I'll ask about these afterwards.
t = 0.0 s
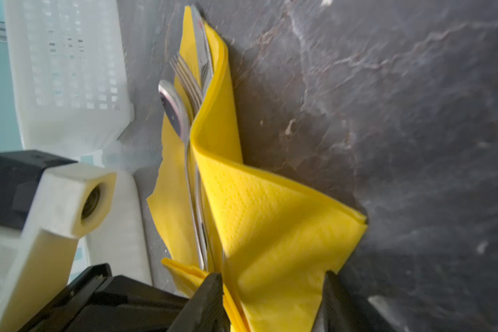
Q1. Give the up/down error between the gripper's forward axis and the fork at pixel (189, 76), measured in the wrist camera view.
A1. up: 58 millimeters

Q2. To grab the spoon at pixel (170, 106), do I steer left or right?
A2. left

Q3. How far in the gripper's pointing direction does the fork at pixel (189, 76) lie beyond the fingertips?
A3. approx. 112 millimeters

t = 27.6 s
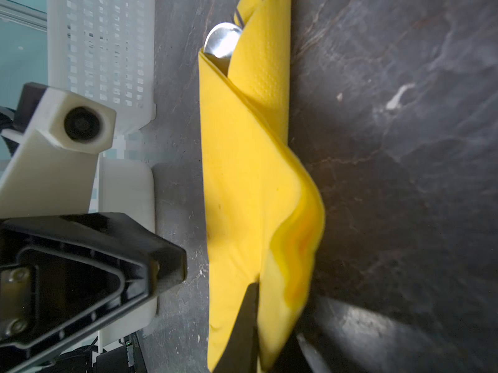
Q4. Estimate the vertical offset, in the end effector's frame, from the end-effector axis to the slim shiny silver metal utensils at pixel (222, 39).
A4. up: 100 millimeters

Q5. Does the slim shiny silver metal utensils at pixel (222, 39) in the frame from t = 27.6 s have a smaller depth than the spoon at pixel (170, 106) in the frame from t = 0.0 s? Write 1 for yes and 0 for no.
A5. 1

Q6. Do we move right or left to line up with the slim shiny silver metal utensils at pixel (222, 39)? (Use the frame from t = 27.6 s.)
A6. left

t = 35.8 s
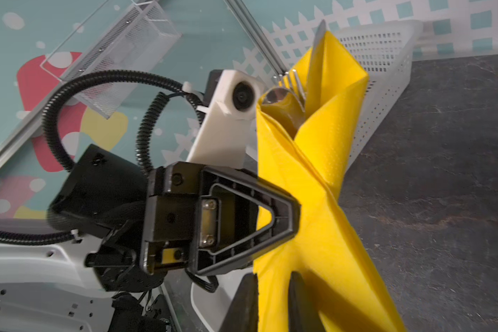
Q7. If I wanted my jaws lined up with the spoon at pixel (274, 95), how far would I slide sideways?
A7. right: 3 millimeters

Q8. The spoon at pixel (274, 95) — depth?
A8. approx. 140 millimeters

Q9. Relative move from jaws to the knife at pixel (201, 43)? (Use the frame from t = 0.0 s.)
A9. left: 43 millimeters, then up: 79 millimeters, then forward: 104 millimeters

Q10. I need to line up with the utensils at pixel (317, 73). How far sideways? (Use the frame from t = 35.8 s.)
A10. right: 27 millimeters

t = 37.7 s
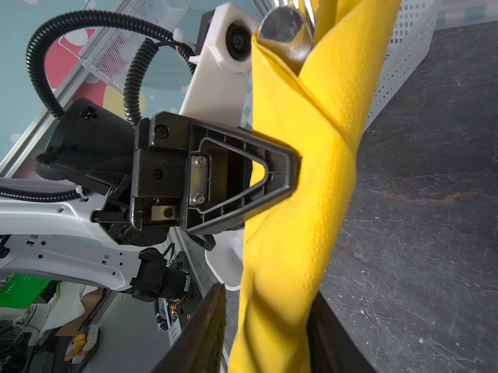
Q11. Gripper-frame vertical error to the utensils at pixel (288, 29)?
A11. up: 100 millimeters

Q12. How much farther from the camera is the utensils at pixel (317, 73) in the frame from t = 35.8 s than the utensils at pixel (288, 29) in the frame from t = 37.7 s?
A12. 48 millimeters

